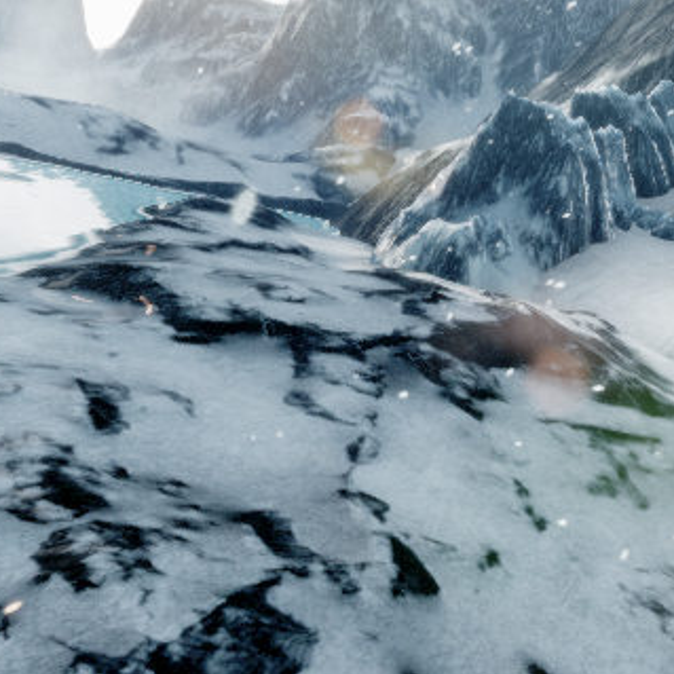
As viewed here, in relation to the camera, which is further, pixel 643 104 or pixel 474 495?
pixel 643 104

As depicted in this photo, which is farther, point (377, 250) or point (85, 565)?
point (377, 250)

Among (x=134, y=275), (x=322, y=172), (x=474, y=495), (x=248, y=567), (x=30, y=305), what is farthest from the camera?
(x=322, y=172)

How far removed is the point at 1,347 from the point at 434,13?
232ft

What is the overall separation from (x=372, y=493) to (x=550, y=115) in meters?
23.1

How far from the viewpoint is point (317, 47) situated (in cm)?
6556

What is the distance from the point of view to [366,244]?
2786cm

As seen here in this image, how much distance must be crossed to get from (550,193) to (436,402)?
654 inches

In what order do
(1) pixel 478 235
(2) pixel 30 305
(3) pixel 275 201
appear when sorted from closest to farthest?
(2) pixel 30 305
(1) pixel 478 235
(3) pixel 275 201

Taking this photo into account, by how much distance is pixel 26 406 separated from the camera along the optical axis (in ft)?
23.5

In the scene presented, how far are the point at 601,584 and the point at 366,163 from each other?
43645 millimetres

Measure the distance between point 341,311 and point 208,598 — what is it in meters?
7.96

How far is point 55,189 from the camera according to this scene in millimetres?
26465

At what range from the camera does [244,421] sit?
8.20 m

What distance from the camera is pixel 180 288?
40.0 feet

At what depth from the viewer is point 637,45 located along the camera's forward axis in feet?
122

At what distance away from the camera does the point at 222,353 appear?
1013 cm

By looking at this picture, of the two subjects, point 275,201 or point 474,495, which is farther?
point 275,201

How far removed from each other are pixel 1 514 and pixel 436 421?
17.6 feet

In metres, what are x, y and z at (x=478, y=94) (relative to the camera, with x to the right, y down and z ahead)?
(14.60, -25.08, 65.44)

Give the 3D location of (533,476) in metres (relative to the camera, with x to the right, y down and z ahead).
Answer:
(2.41, 1.65, 8.24)

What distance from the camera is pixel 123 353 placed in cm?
948

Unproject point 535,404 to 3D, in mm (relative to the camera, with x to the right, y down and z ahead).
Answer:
(3101, 1008, 10337)
